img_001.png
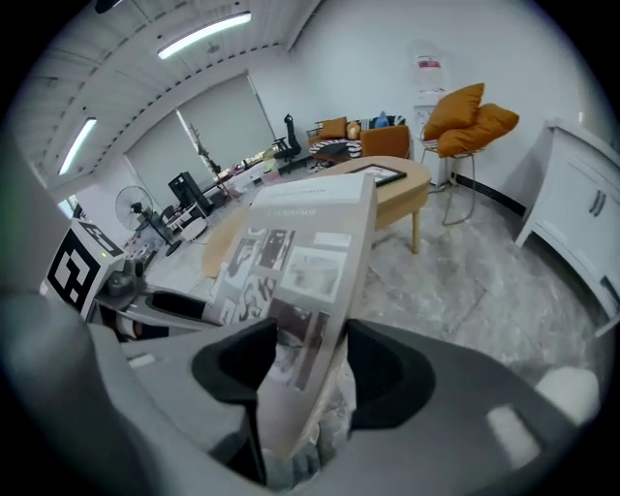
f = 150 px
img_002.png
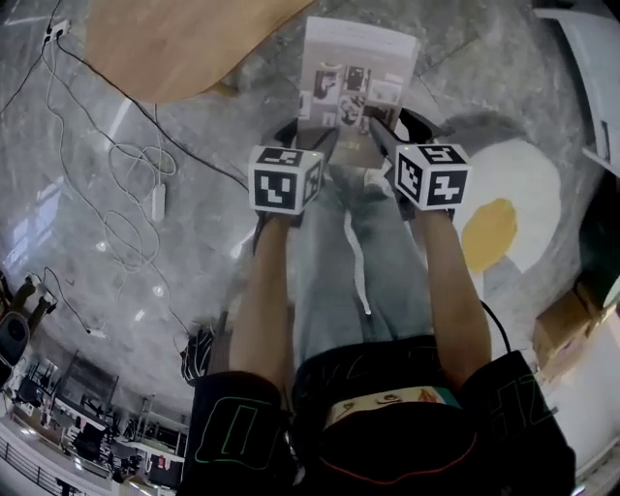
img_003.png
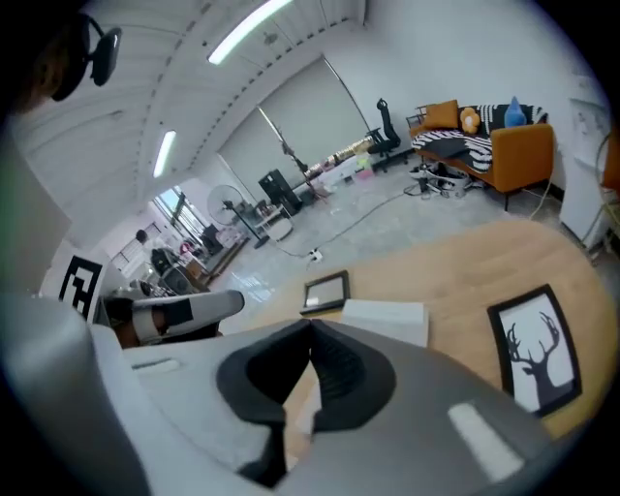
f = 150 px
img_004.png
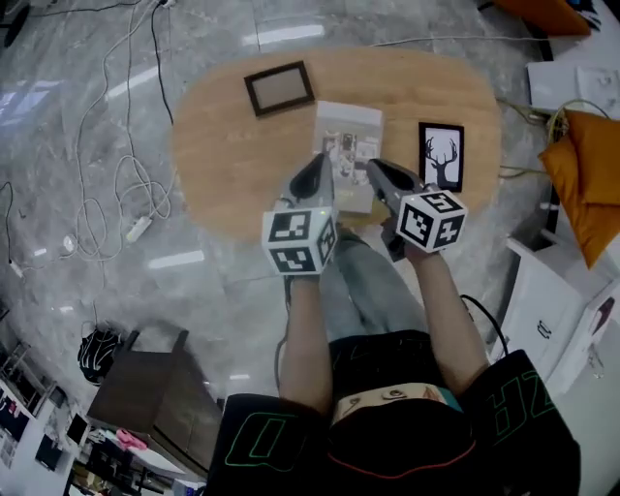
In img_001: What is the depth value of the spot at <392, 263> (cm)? 75.2 centimeters
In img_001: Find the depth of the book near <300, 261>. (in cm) 10.9 centimeters
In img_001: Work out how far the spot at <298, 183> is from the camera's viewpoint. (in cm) 14.0 centimeters
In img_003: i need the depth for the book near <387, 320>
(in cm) 23.8 centimeters
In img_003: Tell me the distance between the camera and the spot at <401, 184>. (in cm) 161.2 centimeters
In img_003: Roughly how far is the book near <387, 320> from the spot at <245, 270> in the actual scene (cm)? 263.5 centimeters
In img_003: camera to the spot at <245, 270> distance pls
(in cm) 249.1 centimeters
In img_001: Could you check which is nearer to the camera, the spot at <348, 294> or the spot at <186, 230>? The spot at <348, 294>
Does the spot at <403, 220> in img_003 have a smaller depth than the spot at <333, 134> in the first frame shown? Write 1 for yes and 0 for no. 1
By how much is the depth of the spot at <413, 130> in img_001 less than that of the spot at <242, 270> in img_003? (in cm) 138.5 centimeters
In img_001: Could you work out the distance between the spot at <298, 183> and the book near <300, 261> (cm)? 8.1 centimeters
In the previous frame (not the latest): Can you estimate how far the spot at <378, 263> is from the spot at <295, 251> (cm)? 158.9 centimeters
